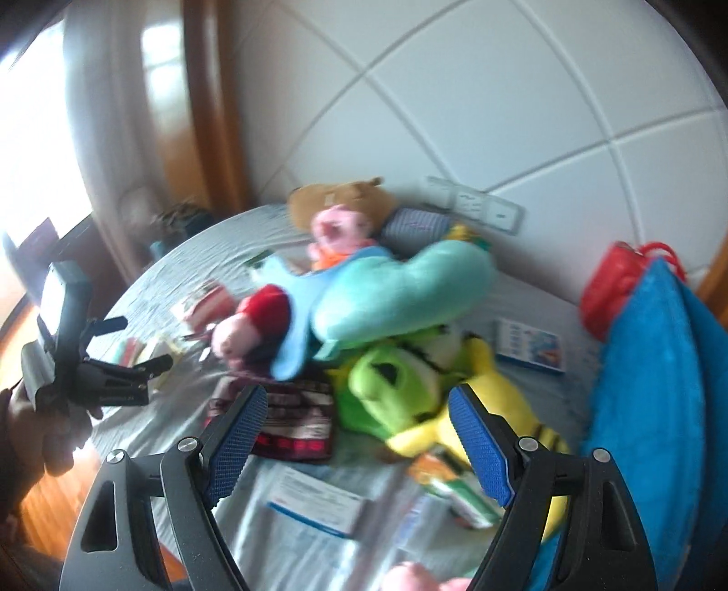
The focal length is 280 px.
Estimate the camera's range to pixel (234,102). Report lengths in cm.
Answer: Roughly 64.8 cm
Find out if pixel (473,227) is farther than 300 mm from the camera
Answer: Yes
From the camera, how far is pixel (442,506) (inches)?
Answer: Roughly 11.3 in
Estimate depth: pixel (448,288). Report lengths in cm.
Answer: Roughly 29.7 cm
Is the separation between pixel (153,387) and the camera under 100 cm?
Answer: Yes
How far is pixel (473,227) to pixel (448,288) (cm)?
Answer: Roughly 47.7 cm
